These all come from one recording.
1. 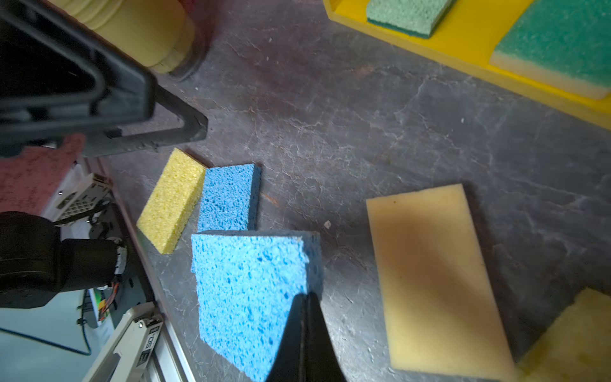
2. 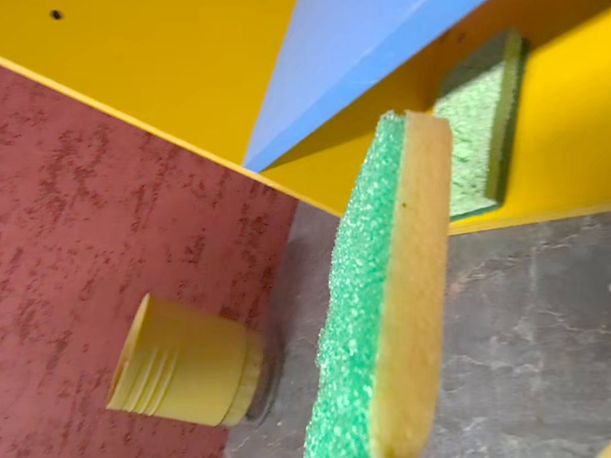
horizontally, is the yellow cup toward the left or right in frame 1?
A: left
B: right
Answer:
A
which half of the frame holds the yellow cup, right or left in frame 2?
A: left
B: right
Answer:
A
